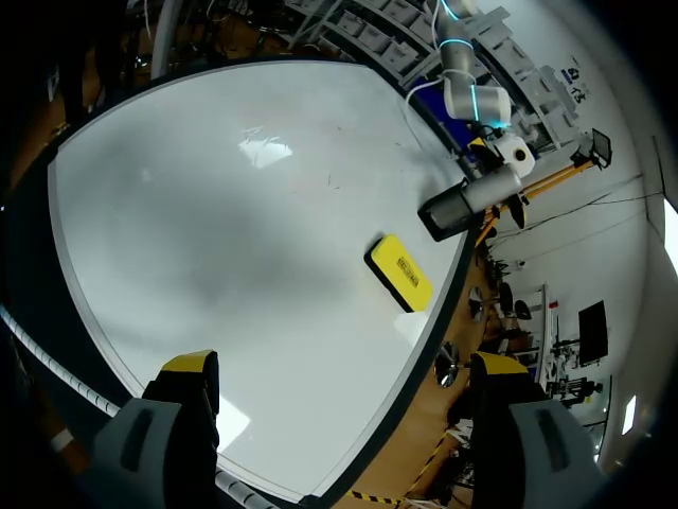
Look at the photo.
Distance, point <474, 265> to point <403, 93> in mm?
2095
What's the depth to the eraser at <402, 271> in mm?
287
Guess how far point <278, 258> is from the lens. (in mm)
227
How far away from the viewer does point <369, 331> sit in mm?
263
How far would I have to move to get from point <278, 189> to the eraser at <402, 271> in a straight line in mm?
188
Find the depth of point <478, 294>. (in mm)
2004
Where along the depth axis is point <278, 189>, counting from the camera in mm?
250
